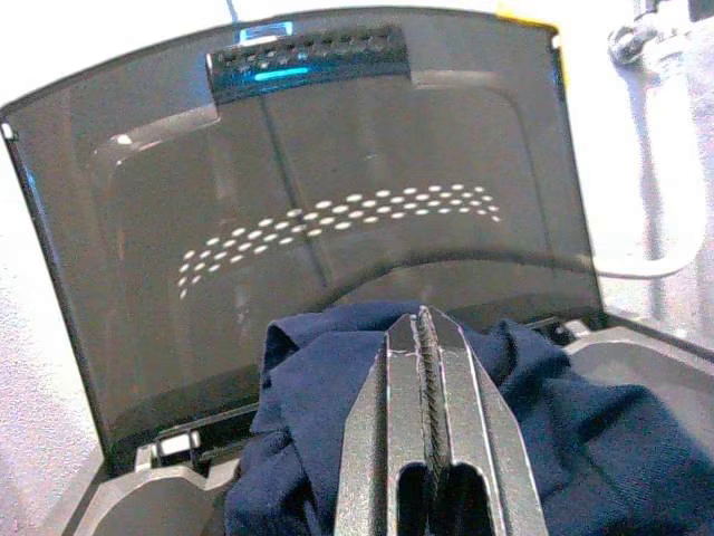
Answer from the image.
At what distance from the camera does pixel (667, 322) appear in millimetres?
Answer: 730
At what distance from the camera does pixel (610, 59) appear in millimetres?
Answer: 610
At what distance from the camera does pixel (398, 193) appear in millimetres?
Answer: 389
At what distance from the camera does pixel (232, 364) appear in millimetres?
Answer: 381
